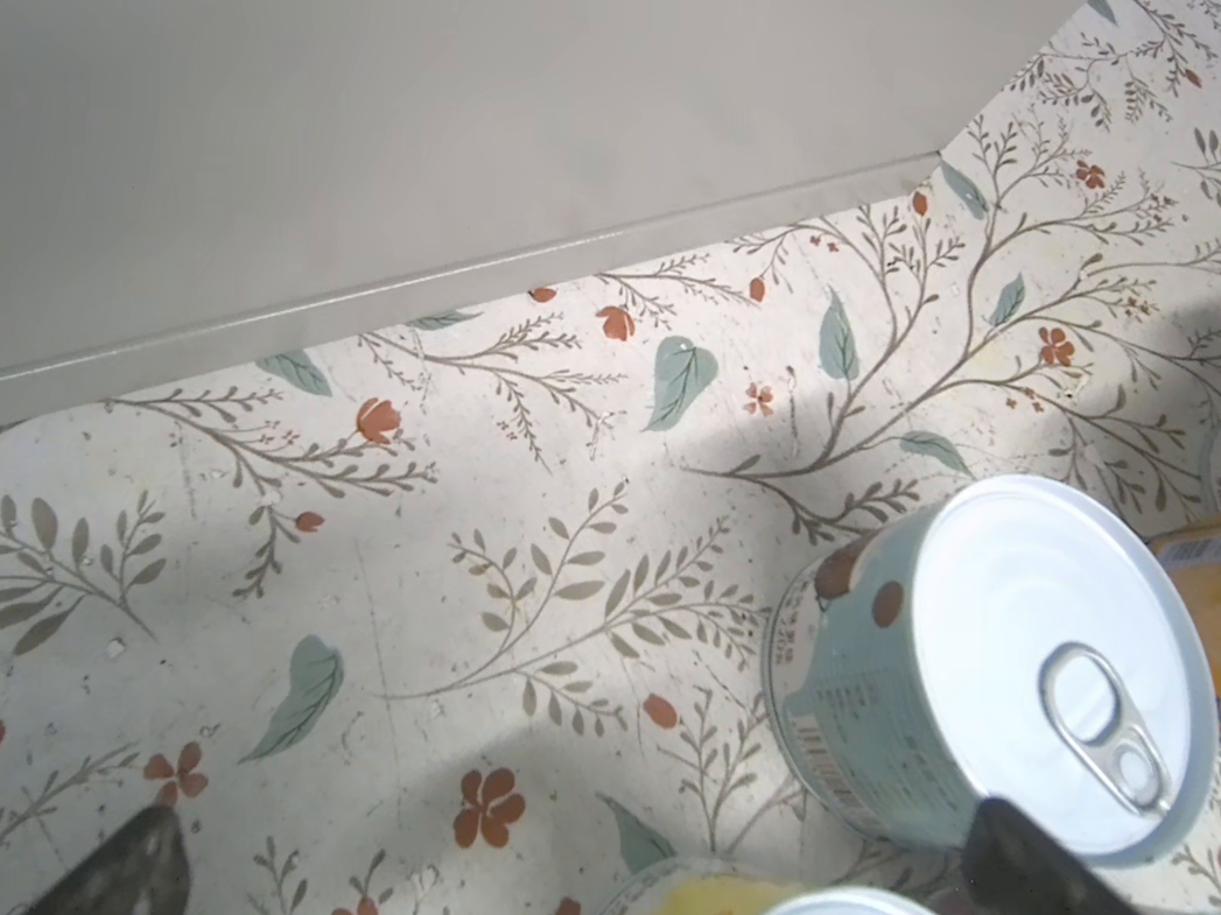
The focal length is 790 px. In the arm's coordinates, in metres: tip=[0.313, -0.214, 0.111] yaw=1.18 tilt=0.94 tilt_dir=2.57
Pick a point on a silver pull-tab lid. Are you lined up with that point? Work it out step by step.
Silver pull-tab lid: at (1125, 759)
Spot straight below the gripper: (461, 832)
Gap right in the image ≈ 0.128 m
Gap up in the image ≈ 0.012 m
Image right, in the arm's axes = (cos(yaw), sin(yaw)) = (cos(1.18), sin(1.18)) = (0.381, 0.925)
Image up, in the arm's axes = (-sin(yaw), cos(yaw)) = (-0.925, 0.381)
Move = gap right × image right + gap up × image up = 0.128 × (0.381, 0.925) + 0.012 × (-0.925, 0.381) = (0.038, 0.123) m
Goal = tip + move = (0.313, -0.214) + (0.038, 0.123) = (0.351, -0.091) m
Length of the move = √(0.038² + 0.123²) = 0.129 m
Lined up (within 0.02 m)? 0.129 ≥ 0.02, so no
